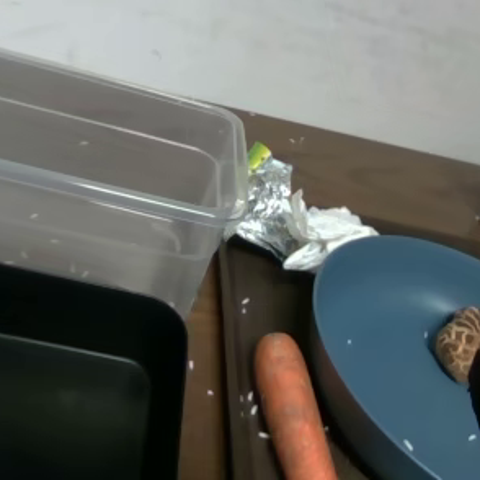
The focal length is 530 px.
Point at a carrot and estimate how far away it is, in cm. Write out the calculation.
Pixel: (283, 381)
Opposite edges: (267, 416), (315, 403)
Span in the image = sqrt((315 - 267)**2 + (416 - 403)**2) = 50 px
Real span ~ 2.6 cm
Depth = focal length * real span / span in the image = 530 * 2.6 / 50 = 27.6 cm
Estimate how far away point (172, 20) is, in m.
0.568
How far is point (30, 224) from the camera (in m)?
0.257
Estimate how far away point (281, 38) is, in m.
0.587
